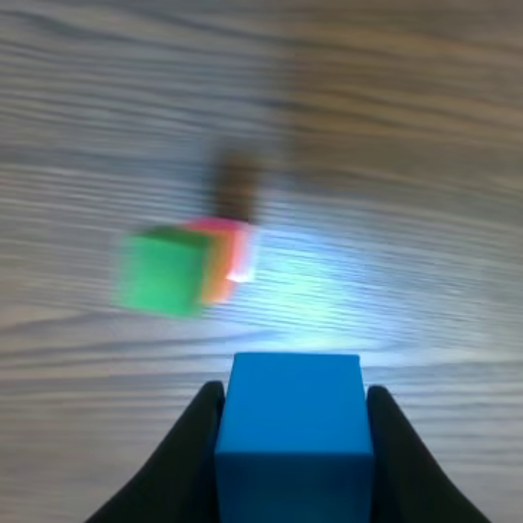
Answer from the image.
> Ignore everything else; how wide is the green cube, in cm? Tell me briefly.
The green cube: about 2.8 centimeters.
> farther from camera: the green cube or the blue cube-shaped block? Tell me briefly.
The green cube, I'd say.
